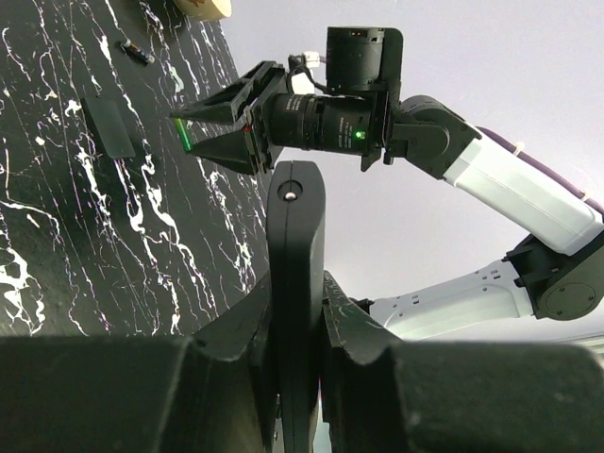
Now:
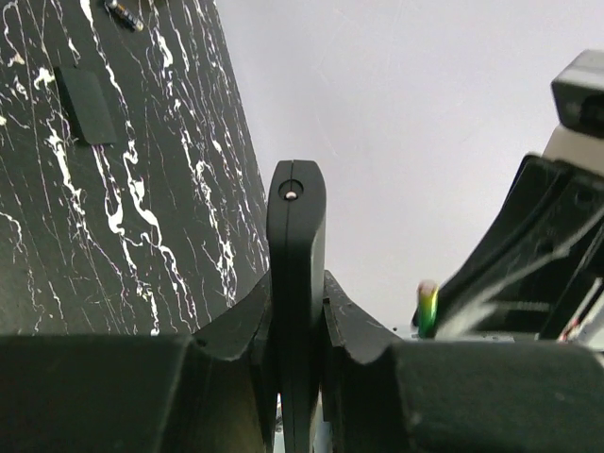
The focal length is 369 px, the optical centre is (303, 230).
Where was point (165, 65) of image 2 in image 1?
[177, 91]
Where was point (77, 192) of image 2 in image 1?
[103, 197]
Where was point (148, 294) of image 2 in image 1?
[168, 284]
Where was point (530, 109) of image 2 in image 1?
[535, 93]
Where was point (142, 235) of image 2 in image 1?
[161, 234]
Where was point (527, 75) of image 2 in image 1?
[527, 61]
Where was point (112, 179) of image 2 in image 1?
[133, 187]
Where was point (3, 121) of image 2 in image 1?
[42, 142]
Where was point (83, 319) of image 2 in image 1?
[111, 299]
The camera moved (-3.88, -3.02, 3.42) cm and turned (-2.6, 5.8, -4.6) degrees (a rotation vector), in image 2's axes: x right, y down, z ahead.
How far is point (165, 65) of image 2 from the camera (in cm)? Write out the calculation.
In image 1: (177, 91)
Lens distortion: small
Without the rotation = (177, 91) rotated by (2.6, -5.8, 4.6) degrees = (144, 54)
Shift in x = 144 - 165 = -21 px
Pixels from centre = 144 - 303 = -159 px
Depth = (focal length * move right - pixels from centre * move ahead) / shift = (369 * (-3.88) - (-159) * 3.42) / (-21) = (-1431.72 - (-543.78)) / (-21) = -887.94 / (-21) = 42.3 cm
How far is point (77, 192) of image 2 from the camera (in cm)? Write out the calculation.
In image 1: (103, 197)
Lens distortion: small
Without the rotation = (103, 197) rotated by (2.6, -5.8, 4.6) degrees = (55, 159)
Shift in y = 159 - 192 = -33 px
Pixels from centre = 159 - 230 = -71 px
Depth = (focal length * move down - pixels from centre * move ahead) / shift = (369 * (-3.02) - (-71) * 3.42) / (-33) = (-1114.38 - (-242.82)) / (-33) = -871.56 / (-33) = 26.4 cm
